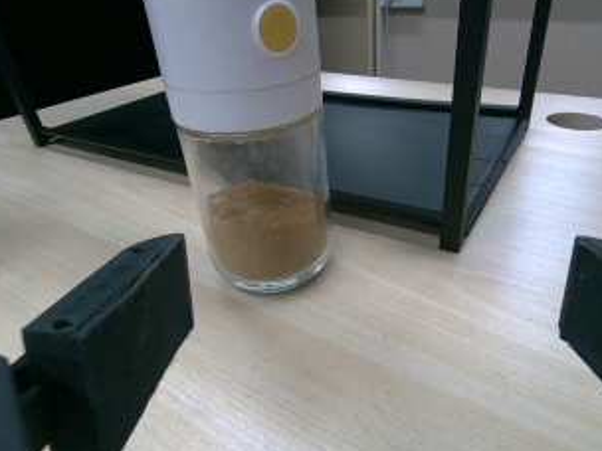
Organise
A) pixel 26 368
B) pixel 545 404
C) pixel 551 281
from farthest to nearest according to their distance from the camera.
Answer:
pixel 551 281 → pixel 545 404 → pixel 26 368

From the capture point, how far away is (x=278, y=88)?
165 millimetres

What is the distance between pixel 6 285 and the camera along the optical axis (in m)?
0.249

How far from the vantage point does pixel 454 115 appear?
0.631 feet

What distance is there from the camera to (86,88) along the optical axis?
1133mm

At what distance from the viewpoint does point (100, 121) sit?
0.460 metres

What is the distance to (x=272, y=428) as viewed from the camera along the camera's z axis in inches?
6.20

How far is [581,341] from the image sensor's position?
8.3cm

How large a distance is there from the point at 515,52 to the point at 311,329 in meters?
1.460

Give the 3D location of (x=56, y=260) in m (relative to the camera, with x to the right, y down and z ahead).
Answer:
(-0.144, 0.020, 0.265)

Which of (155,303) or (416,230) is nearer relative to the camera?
(155,303)

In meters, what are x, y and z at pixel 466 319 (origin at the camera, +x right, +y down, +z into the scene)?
(0.075, 0.042, 0.189)

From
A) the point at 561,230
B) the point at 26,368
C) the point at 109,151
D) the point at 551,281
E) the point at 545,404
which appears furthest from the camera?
the point at 109,151

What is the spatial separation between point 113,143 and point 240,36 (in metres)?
0.278

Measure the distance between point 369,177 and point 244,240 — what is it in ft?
0.432

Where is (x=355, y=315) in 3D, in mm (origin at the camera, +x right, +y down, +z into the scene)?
(26, 42, 199)

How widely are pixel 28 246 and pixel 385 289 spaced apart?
22.4 cm

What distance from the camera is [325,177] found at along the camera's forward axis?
20.9cm

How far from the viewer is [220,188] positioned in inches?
7.34

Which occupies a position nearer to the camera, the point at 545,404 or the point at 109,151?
the point at 545,404

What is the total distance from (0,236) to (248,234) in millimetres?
201

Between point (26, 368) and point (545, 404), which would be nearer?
point (26, 368)

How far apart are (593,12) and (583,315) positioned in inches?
57.62
